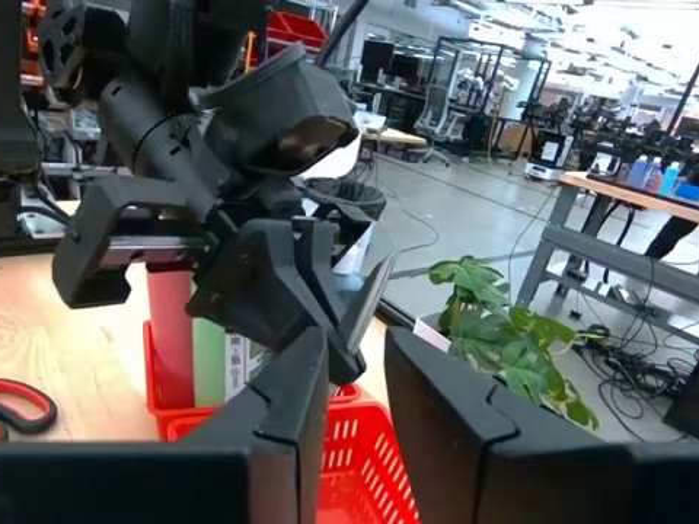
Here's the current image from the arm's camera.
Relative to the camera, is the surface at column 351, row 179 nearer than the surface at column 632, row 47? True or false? True.
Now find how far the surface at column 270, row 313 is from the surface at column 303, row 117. 9 centimeters.
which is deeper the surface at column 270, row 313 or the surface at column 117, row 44 The surface at column 117, row 44.
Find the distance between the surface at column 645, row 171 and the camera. 223 centimeters.
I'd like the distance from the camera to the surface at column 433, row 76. 552 centimeters.
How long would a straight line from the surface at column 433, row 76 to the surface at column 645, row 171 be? 374 centimeters.
